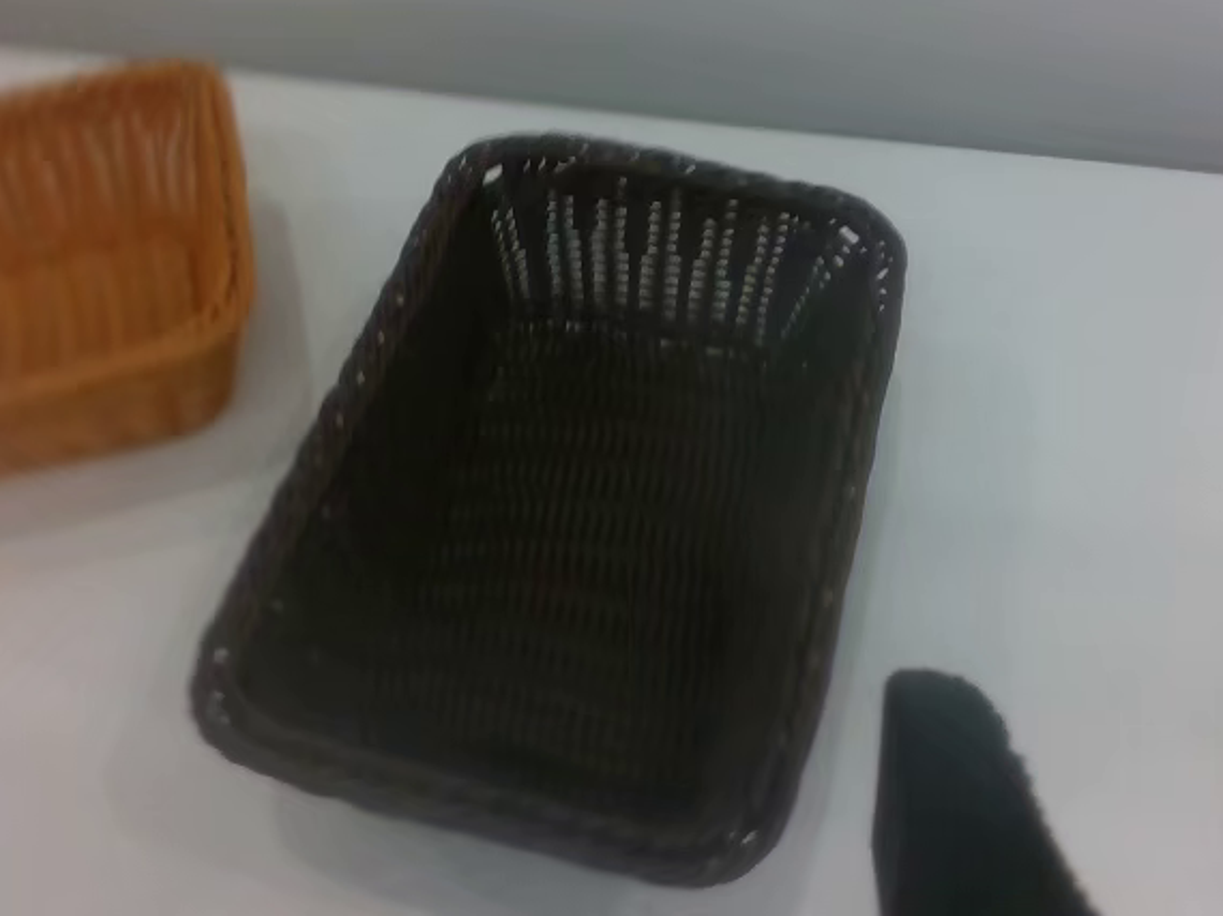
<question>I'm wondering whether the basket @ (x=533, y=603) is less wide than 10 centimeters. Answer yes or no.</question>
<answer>No</answer>
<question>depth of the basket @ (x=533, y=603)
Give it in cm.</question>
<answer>54.1 centimeters</answer>
